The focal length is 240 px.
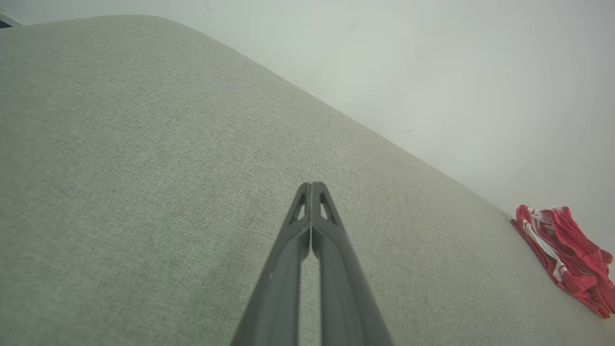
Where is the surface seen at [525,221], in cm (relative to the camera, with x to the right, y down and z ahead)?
(44.4, 7.7, 46.0)

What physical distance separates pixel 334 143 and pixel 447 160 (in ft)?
1.67

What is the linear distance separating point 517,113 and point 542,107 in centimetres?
5.8

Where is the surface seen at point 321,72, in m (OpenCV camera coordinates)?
(0.031, -0.275, 0.567)

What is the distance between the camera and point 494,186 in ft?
2.30

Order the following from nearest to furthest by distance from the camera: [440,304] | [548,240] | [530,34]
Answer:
[440,304]
[548,240]
[530,34]

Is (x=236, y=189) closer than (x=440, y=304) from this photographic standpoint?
Yes

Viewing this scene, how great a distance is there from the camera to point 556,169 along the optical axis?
643 millimetres

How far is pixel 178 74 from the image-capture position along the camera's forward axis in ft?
0.86

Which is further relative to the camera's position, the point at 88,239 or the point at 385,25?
the point at 385,25

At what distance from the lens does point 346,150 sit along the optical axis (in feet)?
1.05

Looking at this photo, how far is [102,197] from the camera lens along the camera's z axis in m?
0.15

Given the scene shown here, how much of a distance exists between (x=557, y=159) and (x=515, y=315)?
624 millimetres

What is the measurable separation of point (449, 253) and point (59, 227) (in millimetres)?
355

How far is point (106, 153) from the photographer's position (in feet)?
0.54

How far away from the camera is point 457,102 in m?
0.57

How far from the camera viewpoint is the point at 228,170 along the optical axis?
20.2 cm

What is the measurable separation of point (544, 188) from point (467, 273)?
68.3 cm

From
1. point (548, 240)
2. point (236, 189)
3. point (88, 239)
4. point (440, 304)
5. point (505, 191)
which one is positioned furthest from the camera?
point (505, 191)

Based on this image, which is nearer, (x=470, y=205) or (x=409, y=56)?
(x=470, y=205)

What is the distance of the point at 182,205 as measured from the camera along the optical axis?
0.546ft

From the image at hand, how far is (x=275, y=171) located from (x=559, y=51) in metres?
0.70

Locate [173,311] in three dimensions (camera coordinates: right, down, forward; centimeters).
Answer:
(-7.9, 7.4, 13.1)
